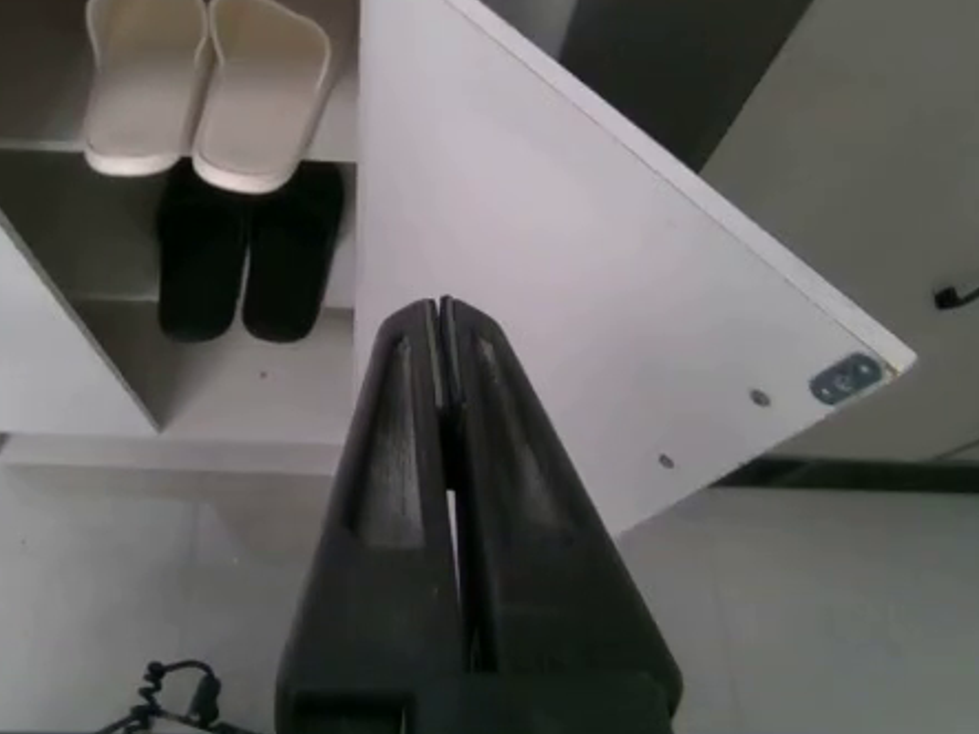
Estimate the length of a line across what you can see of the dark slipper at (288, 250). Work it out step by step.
Real span ≈ 8.1 cm
Endpoints: (254, 243), (331, 259)
Span in pixels = sqrt((331 - 254)^2 + (259 - 243)^2) = 79 px
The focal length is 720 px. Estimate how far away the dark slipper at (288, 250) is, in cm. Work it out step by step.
Depth = focal length * real span / span in pixels = 720 * 8.1 / 79 = 73.8 cm
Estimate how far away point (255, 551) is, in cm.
108.0
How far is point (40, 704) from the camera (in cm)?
96.8
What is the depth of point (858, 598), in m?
1.094
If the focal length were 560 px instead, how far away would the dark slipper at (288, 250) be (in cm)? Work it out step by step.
Depth = focal length * real span / span in pixels = 560 * 8.1 / 79 = 57.4 cm
